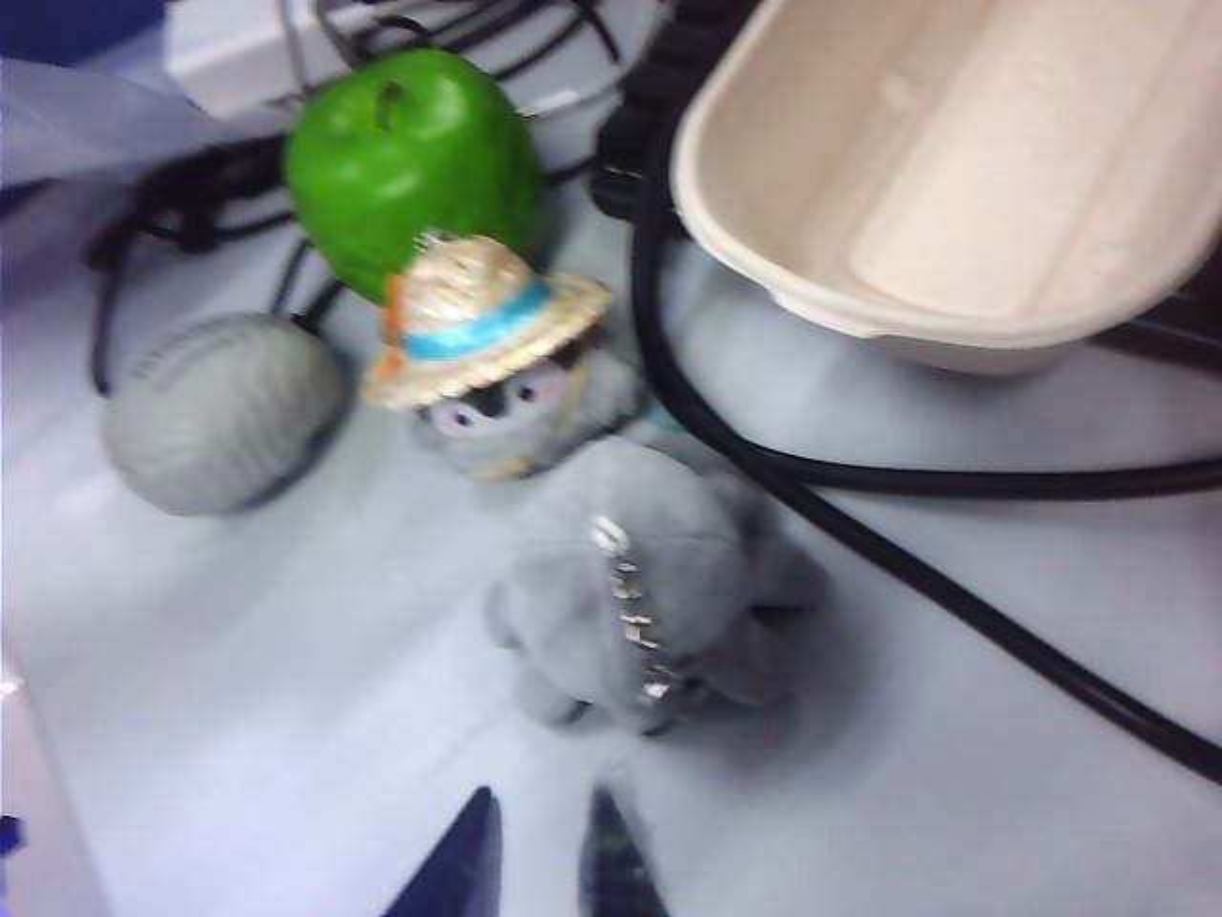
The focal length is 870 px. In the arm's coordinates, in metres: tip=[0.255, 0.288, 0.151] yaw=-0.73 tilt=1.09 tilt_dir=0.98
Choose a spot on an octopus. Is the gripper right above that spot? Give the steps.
Octopus: pixel (642, 572)
Spot straight below the gripper: (727, 889)
Gap right in the picture ~ -0.007 m
Gap up in the picture ~ 0.056 m
Picture right, in the arm's axes = (cos(yaw), sin(yaw)) = (cos(-0.73), sin(-0.73)) = (0.745, -0.667)
Picture up, in the arm's axes = (-sin(yaw), cos(yaw)) = (0.667, 0.745)
Move = gap right * picture right + gap up * picture up = -0.007 * (0.745, -0.667) + 0.056 * (0.667, 0.745) = (0.032, 0.046) m
Goal = tip + move = (0.255, 0.288) + (0.032, 0.046) = (0.287, 0.334) m
Length of the move = sqrt(0.032**2 + 0.046**2) = 0.056 m
Lined up (within 0.02 m)? 0.056 >= 0.02, so no
